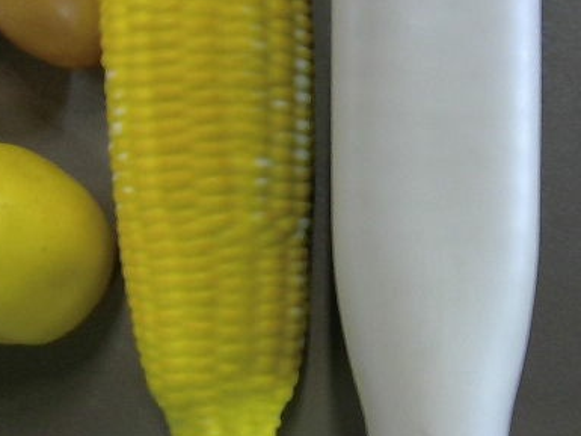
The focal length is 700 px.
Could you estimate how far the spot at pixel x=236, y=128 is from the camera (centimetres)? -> 16.1
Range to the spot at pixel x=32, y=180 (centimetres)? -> 18.6
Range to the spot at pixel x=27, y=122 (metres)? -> 0.226
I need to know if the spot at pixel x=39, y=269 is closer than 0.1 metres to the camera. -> no
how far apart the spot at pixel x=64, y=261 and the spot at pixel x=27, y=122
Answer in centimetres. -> 6.1
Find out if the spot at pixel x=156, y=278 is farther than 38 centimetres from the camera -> no
